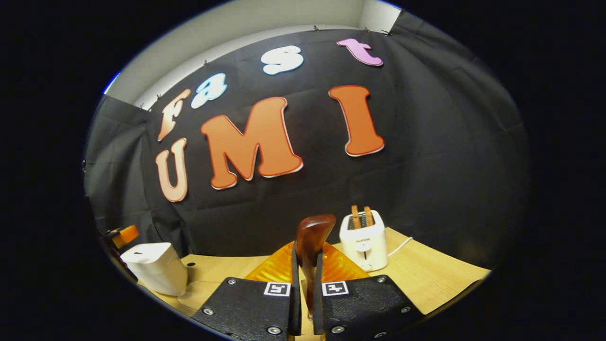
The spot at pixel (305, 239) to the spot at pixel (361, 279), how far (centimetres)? 5.2 cm
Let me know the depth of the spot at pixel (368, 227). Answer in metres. 0.359 m
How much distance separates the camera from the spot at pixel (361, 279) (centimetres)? 6.3 cm
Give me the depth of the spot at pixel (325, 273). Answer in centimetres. 7.9 cm
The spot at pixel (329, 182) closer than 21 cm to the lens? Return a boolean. false
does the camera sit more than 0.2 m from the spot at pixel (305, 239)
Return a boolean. false
